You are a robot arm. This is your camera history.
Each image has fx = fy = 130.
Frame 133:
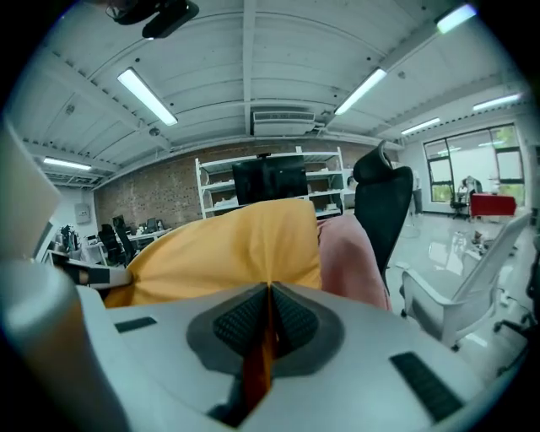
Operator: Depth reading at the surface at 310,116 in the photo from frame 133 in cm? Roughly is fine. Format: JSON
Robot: {"value_cm": 218}
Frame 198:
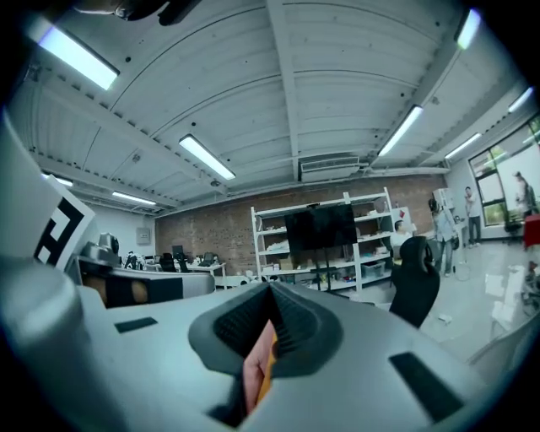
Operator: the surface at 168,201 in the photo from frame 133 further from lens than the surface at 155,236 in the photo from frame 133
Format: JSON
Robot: {"value": true}
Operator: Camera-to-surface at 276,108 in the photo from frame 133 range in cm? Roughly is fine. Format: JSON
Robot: {"value_cm": 204}
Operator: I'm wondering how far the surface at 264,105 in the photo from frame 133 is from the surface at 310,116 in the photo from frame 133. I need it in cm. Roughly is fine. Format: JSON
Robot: {"value_cm": 97}
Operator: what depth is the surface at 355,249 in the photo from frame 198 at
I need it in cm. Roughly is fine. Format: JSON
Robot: {"value_cm": 216}
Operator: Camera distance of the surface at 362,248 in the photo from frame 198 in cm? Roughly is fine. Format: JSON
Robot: {"value_cm": 264}
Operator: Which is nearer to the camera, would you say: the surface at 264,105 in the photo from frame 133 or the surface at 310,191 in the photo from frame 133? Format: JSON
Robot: {"value": "surface at 264,105 in the photo from frame 133"}
